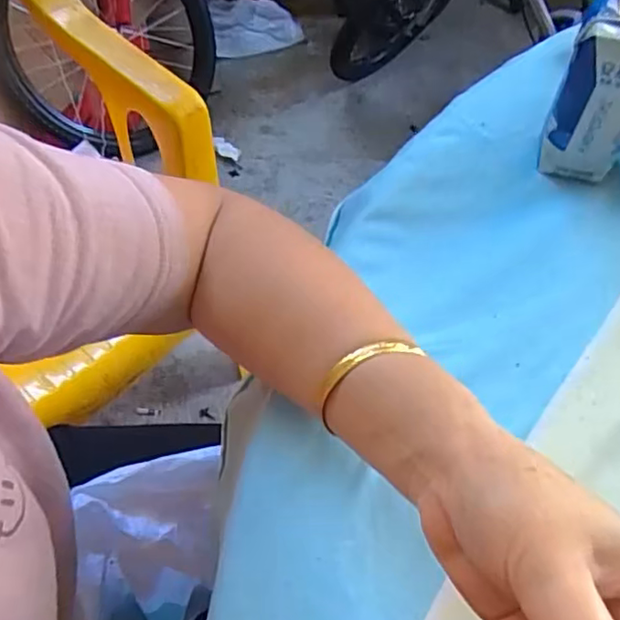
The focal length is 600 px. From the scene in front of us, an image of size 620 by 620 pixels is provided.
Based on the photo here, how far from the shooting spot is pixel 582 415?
318 mm

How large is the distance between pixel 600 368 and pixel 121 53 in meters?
0.72

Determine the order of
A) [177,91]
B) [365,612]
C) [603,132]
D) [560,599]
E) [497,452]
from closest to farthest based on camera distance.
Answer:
[560,599] → [497,452] → [365,612] → [603,132] → [177,91]

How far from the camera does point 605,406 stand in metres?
0.32

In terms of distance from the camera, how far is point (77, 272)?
0.25 metres

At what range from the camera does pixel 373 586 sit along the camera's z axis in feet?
0.90

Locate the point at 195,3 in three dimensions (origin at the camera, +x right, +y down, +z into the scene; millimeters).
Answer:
(-273, -741, 1526)

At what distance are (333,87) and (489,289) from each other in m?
1.51

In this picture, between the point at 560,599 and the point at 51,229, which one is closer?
the point at 560,599

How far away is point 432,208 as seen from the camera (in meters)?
0.39

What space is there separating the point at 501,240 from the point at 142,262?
22.2cm

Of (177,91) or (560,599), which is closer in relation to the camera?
(560,599)

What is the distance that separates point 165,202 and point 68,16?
66.1cm

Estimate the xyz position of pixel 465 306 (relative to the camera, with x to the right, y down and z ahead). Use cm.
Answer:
(9.3, -0.1, 35.2)

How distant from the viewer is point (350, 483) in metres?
0.30

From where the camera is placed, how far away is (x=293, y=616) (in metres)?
0.27

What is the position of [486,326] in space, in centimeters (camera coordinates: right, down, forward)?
(10.3, 1.1, 34.5)

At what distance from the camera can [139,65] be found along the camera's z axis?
80.3cm

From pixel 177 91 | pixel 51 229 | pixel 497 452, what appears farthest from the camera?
pixel 177 91

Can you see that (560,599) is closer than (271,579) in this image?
Yes

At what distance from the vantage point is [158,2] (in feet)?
5.05

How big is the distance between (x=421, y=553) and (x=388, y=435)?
84 millimetres

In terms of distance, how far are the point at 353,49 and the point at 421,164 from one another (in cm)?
140.3
